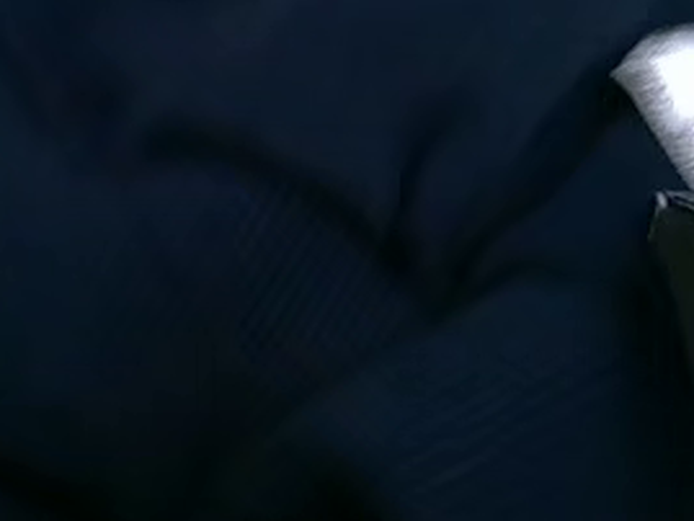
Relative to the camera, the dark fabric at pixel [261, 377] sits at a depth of 0.10 m.
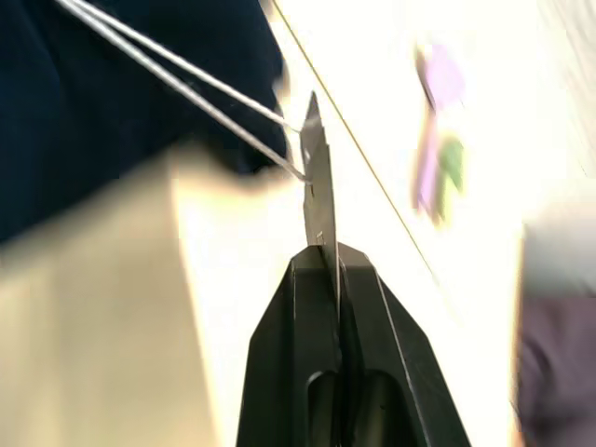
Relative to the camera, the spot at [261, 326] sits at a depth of 0.07 m.
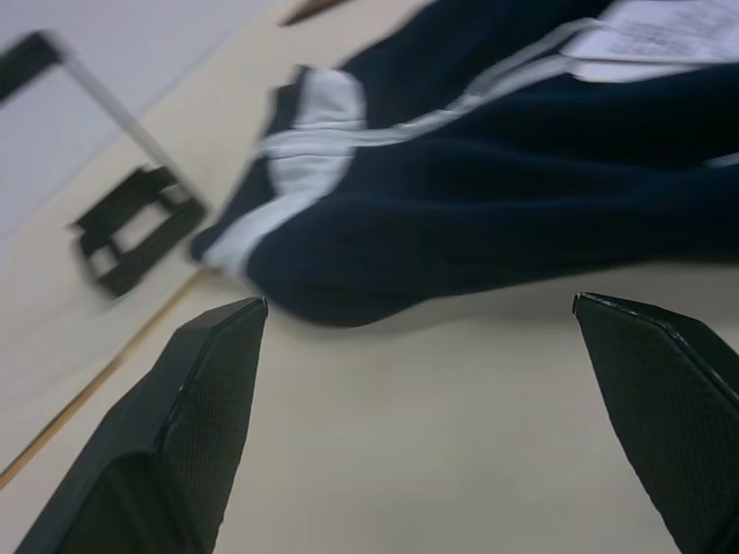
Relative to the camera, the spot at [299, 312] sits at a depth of 0.22 m.
